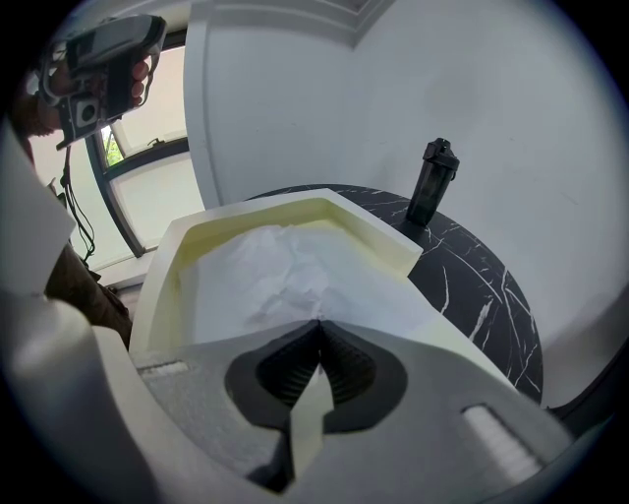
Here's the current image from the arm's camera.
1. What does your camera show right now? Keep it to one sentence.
A gripper is over a pale, open container with crumpled white material inside, beside a black table with white veins that has a dark bottle on it.
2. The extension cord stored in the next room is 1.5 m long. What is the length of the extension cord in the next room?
1.5 m
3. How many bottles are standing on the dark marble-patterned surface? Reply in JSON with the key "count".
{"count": 1}
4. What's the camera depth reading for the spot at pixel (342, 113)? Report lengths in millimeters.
Somewhere near 779 mm.
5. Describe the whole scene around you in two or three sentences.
In a room with plain white walls, a pale open container holding something white and crumpled sits in front of the gripper, next to a dark marble-patterned table with a black bottle standing on it. On the left there is a dark-framed window, and a hand is holding up a grey device with a cable hanging nearby. The grey gripper with its ribbed black part fills the bottom of the view.
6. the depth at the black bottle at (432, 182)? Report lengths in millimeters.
Somewhere near 284 mm.
